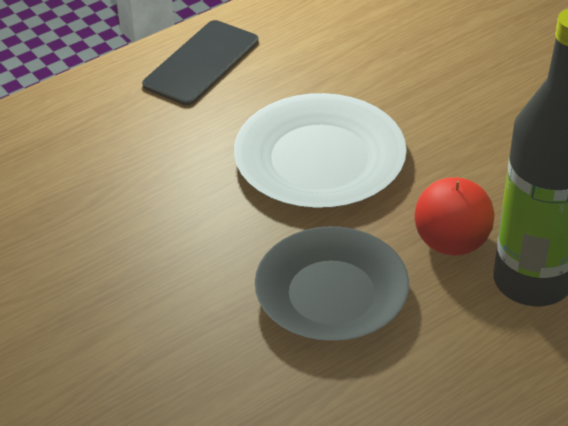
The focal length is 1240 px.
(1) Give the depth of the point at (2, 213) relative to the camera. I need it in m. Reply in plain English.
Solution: The estimated depth of the point at (2, 213) from the camera is 1.28 m.
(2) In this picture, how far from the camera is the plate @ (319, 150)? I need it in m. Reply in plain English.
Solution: Seen from the camera, the plate @ (319, 150) lies at a depth of 1.33 m.
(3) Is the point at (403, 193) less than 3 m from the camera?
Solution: Yep.
